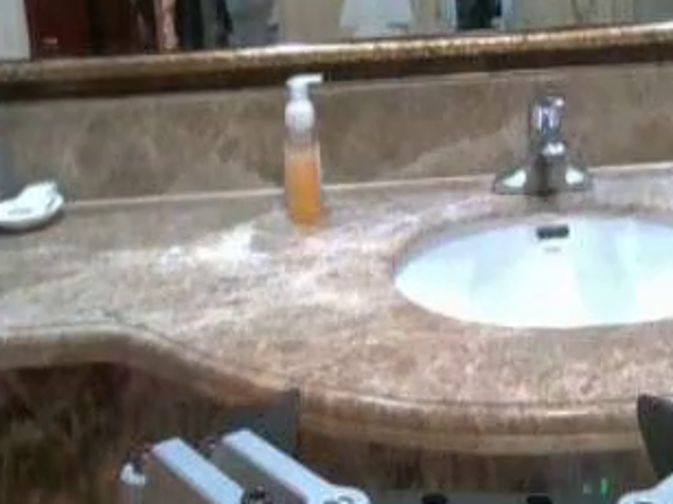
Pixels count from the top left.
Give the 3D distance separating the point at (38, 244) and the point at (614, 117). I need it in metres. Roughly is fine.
about 0.77 m
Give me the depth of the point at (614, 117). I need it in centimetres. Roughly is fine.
about 97 cm
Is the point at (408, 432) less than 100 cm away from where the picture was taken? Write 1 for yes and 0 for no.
1
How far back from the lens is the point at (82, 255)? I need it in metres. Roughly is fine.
about 0.89 m
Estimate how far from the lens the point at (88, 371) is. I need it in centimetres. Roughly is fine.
about 76 cm
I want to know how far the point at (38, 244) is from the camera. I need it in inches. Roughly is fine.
about 37 in
